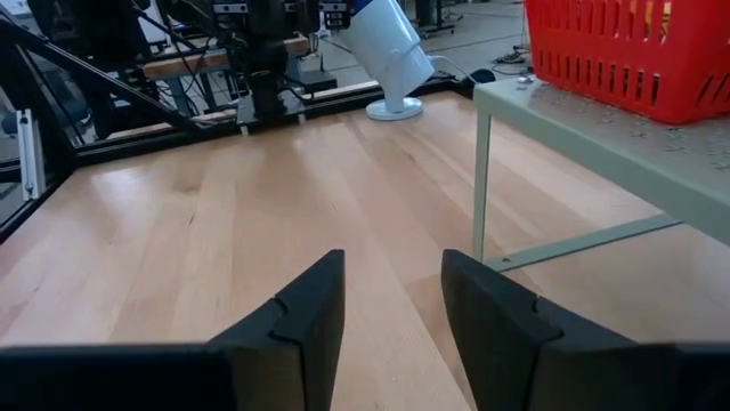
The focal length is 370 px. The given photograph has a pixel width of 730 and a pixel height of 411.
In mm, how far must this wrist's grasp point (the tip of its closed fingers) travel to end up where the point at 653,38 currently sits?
135

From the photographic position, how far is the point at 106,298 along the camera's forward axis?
0.329 meters

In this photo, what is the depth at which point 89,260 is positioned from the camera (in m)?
0.384

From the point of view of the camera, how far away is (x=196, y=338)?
27.7 cm

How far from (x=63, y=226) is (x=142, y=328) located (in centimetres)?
26.6

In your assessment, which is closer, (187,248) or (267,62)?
(187,248)

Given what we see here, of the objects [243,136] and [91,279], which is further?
[243,136]

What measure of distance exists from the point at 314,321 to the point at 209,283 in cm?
29.9

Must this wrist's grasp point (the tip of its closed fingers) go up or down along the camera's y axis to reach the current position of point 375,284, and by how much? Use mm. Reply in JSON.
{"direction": "down", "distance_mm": 46}

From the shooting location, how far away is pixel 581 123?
0.515 ft

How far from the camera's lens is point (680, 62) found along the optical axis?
5.32 inches

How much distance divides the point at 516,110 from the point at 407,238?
184 millimetres

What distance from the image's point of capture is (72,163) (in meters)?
0.619

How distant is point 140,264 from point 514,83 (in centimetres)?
36.9

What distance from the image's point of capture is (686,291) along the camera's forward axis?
0.843ft

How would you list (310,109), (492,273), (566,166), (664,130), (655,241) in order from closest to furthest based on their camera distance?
(492,273) → (664,130) → (655,241) → (566,166) → (310,109)

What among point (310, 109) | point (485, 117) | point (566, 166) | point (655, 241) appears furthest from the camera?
point (310, 109)

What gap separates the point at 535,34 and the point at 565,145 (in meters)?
0.081

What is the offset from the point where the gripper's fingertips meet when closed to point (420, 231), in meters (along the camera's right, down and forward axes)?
(0.043, 0.007, 0.249)

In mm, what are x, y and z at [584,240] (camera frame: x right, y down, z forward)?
(188, 30, 315)

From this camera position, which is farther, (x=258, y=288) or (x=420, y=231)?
(x=420, y=231)

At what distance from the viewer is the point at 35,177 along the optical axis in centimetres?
54.6

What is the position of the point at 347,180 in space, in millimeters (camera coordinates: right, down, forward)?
(-22, -30, 466)

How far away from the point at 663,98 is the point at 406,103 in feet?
1.733

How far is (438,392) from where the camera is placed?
0.218m

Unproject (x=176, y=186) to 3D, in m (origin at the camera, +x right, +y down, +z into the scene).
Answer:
(-0.263, -0.026, 0.516)

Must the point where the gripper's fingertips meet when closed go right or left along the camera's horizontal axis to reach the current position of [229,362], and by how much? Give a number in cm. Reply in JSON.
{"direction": "left", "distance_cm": 2.3}
